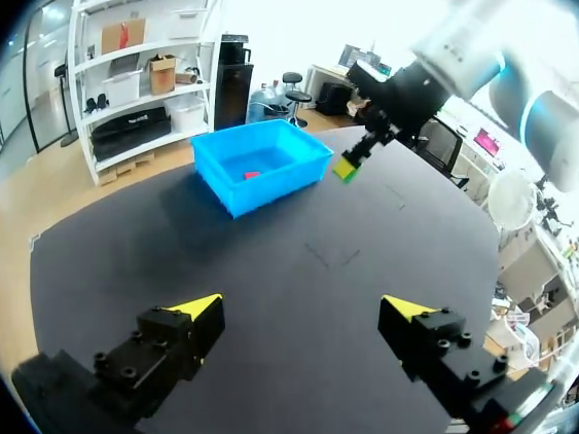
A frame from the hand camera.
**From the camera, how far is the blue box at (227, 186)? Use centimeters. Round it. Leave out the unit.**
30

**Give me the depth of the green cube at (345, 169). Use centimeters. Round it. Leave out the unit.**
26

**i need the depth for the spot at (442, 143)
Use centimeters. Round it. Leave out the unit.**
157

